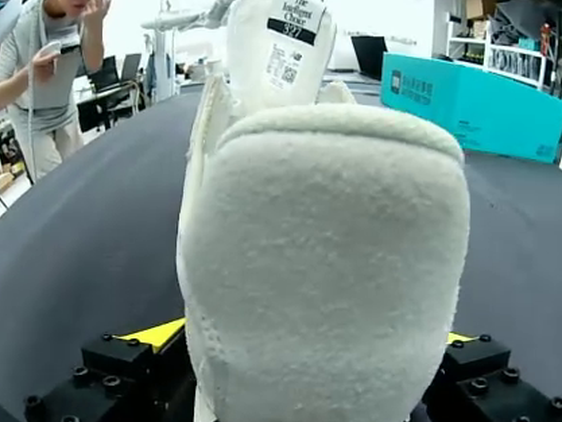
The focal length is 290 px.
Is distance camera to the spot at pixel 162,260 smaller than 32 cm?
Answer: yep
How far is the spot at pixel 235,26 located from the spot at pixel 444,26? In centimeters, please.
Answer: 516.8 cm
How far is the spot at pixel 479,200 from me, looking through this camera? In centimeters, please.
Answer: 25.1 cm
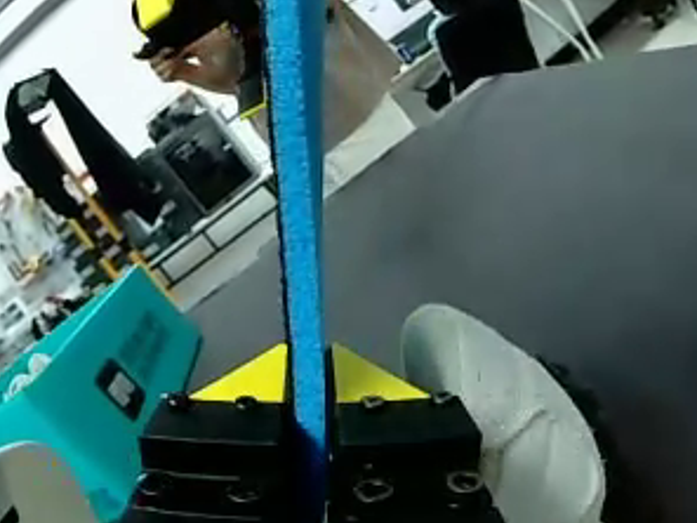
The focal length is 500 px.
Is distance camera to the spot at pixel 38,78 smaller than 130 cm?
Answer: nope
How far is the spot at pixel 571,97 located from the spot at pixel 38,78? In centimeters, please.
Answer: 230.3 cm
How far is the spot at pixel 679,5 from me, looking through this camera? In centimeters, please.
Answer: 244.1 cm
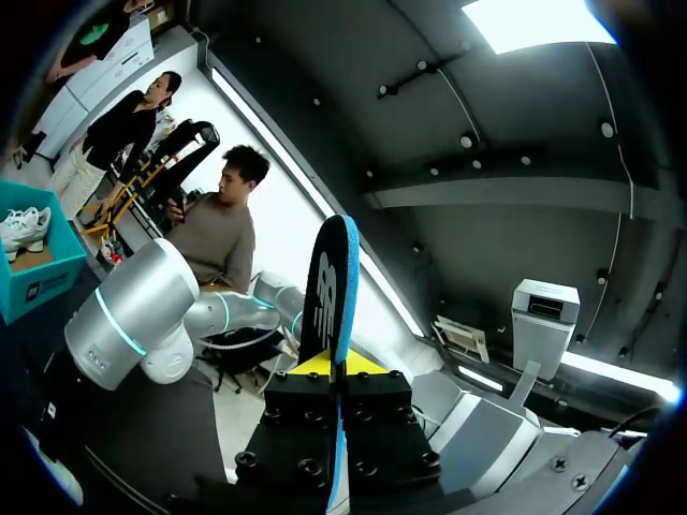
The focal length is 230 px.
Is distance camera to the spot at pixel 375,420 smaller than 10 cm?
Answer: yep
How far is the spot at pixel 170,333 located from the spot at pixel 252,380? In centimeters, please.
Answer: 319.5 cm
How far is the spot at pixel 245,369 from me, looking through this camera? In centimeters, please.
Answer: 213.4 cm
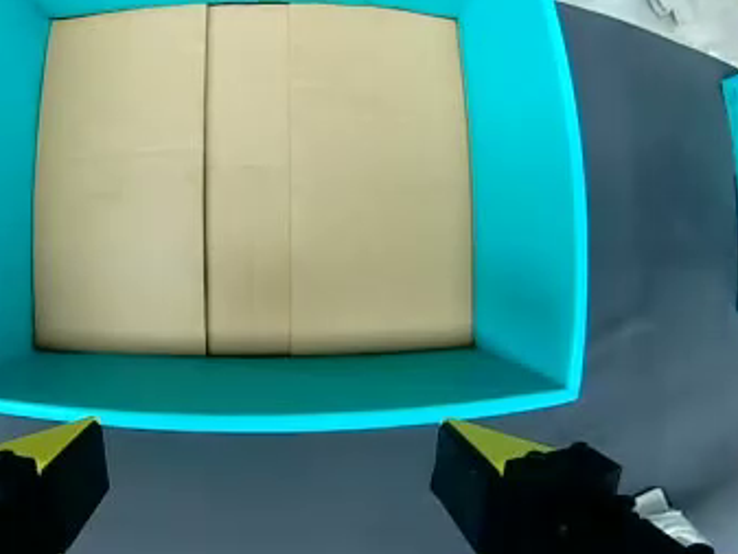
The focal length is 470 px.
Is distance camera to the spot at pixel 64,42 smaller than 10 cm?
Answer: nope
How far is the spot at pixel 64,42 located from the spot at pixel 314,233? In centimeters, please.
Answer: 26.8 cm
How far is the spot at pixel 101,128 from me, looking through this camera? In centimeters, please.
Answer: 29.9 cm
